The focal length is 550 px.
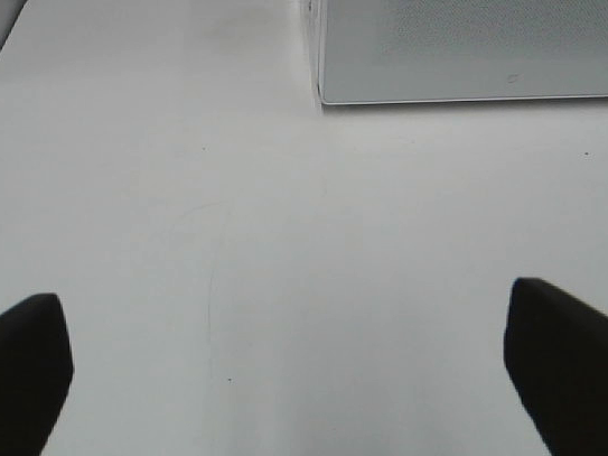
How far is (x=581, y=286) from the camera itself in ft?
1.360

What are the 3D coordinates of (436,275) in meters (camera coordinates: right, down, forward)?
(0.099, 0.035, 0.420)

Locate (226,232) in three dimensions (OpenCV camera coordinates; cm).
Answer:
(-6.2, 0.4, 44.4)

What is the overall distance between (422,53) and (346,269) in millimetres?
202

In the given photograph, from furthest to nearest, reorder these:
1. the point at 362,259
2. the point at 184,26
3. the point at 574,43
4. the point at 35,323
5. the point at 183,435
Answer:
the point at 184,26 > the point at 574,43 > the point at 362,259 > the point at 183,435 > the point at 35,323

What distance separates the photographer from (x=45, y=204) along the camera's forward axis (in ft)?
1.516

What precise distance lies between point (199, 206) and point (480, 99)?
11.07 inches

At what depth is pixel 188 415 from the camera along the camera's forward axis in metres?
0.357

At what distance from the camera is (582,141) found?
19.89 inches

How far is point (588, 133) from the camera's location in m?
0.511

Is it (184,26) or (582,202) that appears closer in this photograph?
(582,202)

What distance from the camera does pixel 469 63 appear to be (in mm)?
487

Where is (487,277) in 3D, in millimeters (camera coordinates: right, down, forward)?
(136, 36, 419)

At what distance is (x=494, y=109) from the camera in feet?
1.744

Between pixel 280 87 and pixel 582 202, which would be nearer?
pixel 582 202

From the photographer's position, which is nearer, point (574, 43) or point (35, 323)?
point (35, 323)

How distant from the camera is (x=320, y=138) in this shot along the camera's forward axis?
0.510 metres

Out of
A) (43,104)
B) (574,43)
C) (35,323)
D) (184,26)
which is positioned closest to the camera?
(35,323)

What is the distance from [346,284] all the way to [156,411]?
0.157 m

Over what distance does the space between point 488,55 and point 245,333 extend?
315mm

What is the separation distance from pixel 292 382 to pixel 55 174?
28.2 centimetres

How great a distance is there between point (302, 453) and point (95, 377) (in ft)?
0.476

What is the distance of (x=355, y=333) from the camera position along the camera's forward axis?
39.2 centimetres
